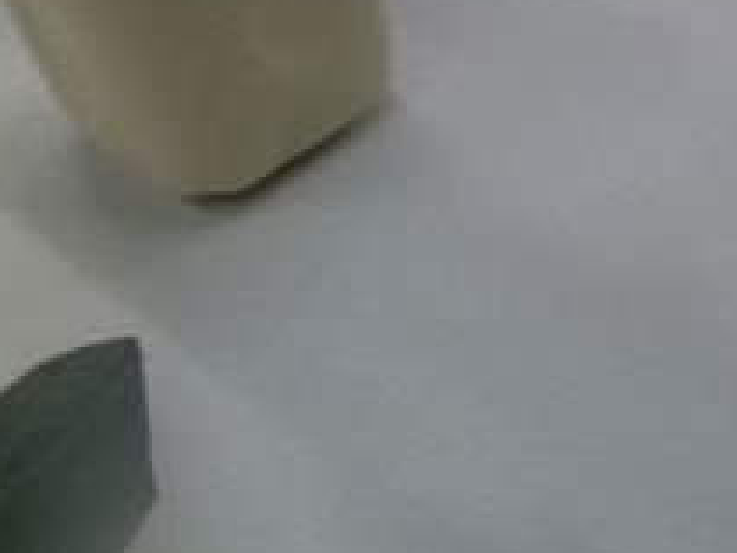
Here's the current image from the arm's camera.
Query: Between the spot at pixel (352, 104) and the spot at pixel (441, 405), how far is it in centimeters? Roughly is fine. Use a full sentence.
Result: The actual distance between the spot at pixel (441, 405) and the spot at pixel (352, 104) is close to 9 centimetres.
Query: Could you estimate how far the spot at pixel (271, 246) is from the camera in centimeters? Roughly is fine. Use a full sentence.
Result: The distance from the camera to the spot at pixel (271, 246) is 20 centimetres.
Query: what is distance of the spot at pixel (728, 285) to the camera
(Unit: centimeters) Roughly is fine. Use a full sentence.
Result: Relative to the camera, the spot at pixel (728, 285) sits at a depth of 17 centimetres.
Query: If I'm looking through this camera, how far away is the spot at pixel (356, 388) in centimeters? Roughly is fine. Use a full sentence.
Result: From where the picture was taken, the spot at pixel (356, 388) is about 17 centimetres away.
